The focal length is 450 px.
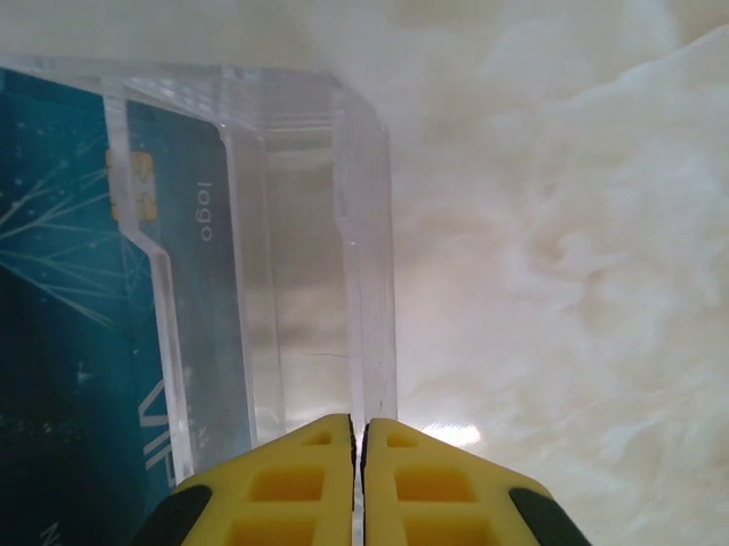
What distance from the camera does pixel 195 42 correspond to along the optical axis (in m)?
0.11

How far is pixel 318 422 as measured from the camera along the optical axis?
0.09 meters

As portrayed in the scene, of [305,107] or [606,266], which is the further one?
[606,266]

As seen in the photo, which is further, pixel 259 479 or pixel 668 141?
pixel 668 141

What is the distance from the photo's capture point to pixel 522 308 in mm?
145

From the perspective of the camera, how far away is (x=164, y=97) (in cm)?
11.1

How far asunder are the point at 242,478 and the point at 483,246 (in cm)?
9.9

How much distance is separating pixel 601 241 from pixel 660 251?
0.96 inches

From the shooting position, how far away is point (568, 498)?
0.554 ft

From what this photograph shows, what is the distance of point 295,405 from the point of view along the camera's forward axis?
0.14 m

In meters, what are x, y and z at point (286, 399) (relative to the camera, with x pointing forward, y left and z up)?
(0.136, 0.021, -0.037)

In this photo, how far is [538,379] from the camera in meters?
0.15

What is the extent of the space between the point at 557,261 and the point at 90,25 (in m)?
0.14

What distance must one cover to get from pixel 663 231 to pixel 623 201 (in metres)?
0.02

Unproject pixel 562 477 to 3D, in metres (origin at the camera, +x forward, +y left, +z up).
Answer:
(0.166, -0.077, -0.075)

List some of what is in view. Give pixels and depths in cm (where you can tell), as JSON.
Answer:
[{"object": "blue credit card", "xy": [68, 341]}, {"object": "card holder", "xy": [308, 228], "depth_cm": 12.5}]

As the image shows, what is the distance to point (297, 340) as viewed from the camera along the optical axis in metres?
0.13

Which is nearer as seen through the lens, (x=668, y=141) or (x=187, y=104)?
(x=187, y=104)
